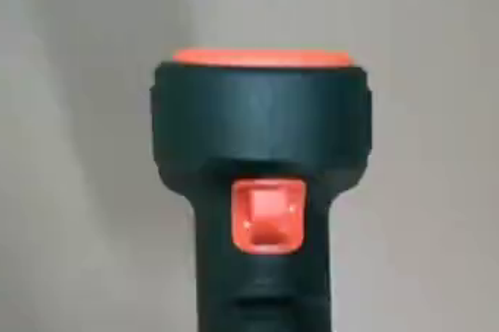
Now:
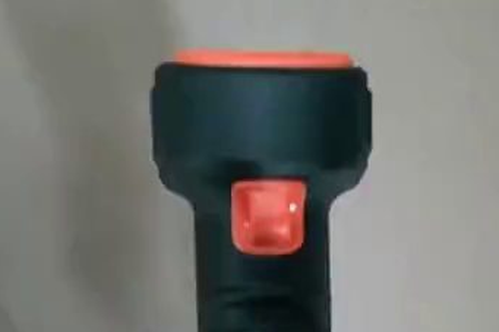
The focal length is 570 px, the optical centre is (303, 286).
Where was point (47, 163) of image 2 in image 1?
out of view
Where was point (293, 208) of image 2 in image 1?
moved
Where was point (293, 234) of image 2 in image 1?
moved
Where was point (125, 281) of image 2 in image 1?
out of view
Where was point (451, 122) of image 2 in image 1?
out of view
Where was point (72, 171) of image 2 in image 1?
out of view
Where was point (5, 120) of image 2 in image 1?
out of view
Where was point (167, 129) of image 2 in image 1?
on the gripper
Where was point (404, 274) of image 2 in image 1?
out of view
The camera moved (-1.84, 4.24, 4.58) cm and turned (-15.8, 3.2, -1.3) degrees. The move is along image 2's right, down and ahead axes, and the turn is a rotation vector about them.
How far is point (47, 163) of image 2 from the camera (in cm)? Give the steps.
Match in image 1: out of view, so can't triangulate
Depth by eye: about 32.7 cm
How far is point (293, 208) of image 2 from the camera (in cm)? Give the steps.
Match in image 1: it moved, so can't triangulate
Depth by eye: about 11.5 cm
